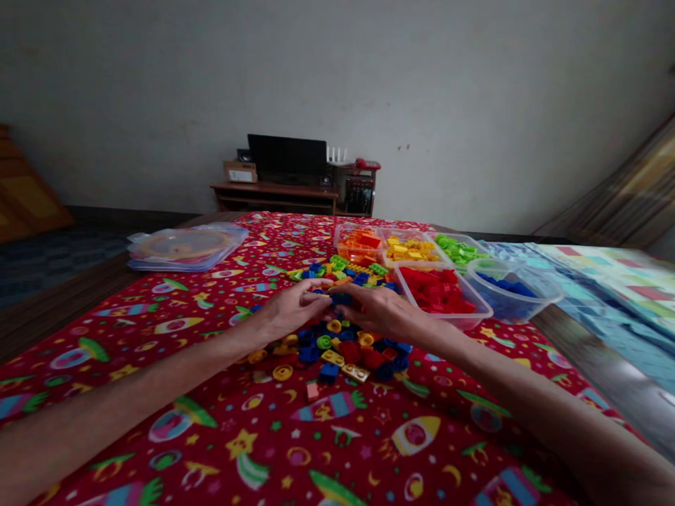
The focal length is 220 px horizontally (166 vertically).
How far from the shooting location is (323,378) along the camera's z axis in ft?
0.818

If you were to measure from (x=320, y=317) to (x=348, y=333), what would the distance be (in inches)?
2.08

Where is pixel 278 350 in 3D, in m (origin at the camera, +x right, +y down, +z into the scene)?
(-0.073, 0.164, 0.281)

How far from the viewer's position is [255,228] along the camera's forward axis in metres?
0.687

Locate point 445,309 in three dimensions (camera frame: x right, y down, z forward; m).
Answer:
(0.171, 0.118, 0.327)

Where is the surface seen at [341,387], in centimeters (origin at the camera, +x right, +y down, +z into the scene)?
(0.6, 20.6, 24.8)

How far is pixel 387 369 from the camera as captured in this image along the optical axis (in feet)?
0.857

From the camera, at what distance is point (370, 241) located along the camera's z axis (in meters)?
0.518

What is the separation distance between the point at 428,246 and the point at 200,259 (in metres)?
0.504

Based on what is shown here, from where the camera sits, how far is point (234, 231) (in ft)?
1.906

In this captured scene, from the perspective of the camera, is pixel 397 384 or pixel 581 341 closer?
pixel 397 384

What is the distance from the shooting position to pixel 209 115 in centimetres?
161.1

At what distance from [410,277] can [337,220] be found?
0.498 meters

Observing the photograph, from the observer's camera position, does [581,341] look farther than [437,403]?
Yes

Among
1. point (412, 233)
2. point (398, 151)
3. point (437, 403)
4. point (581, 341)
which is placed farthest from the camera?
point (398, 151)

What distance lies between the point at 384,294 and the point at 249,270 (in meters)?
0.324

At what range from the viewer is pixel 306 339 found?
29.6cm

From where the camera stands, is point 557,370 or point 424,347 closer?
point 424,347

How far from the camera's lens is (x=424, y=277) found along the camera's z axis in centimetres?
37.2

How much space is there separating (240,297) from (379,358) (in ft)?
0.860

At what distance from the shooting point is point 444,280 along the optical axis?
373mm

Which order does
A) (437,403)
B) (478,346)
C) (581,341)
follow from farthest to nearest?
(581,341), (437,403), (478,346)

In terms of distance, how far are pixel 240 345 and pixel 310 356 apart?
91 millimetres
